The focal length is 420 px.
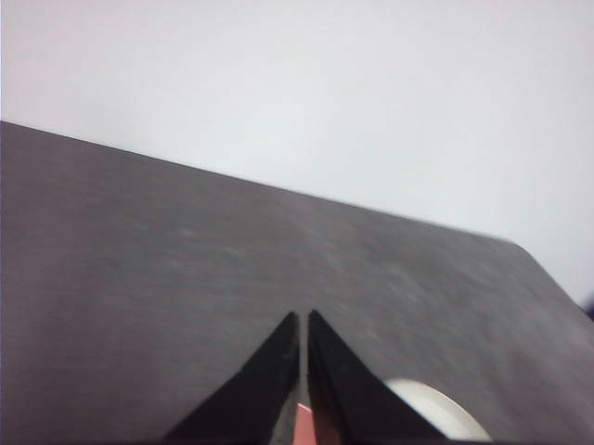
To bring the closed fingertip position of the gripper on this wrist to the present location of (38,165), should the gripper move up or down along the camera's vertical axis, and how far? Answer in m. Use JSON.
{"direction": "up", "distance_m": 0.112}

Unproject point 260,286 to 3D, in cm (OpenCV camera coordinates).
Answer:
(-6.3, 9.2, 60.6)

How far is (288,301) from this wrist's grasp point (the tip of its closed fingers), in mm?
491

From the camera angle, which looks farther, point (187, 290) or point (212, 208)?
point (212, 208)

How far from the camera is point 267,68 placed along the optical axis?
0.698 meters

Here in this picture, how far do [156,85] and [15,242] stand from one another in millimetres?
316

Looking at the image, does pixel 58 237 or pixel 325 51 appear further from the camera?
pixel 325 51

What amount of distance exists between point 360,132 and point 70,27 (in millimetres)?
505

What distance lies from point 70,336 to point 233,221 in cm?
32.1

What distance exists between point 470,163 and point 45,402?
0.883m

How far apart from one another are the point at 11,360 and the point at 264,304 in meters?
0.291

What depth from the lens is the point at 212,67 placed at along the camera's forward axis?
2.209 ft

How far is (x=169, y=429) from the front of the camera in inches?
15.75

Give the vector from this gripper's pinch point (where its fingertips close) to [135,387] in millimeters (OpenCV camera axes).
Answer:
(-166, 133, 293)

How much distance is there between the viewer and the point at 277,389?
83mm

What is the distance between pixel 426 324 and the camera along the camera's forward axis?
27.99 inches

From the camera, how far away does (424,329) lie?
69.7 centimetres

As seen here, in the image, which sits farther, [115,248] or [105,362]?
[115,248]

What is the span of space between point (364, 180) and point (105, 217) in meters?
0.520

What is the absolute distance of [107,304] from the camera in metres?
0.475

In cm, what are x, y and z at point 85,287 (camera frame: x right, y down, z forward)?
(-24.8, 7.4, 48.2)

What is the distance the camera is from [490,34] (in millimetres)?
774

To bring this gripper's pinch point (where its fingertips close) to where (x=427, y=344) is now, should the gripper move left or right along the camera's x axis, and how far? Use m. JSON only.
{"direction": "right", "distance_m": 0.194}

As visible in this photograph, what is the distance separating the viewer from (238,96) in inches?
28.19

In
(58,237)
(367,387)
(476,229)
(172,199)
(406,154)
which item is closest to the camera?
(367,387)

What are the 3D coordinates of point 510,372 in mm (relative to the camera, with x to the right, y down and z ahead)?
(345, 250, 708)

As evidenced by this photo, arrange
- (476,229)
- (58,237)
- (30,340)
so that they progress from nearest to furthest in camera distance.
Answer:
1. (30,340)
2. (58,237)
3. (476,229)
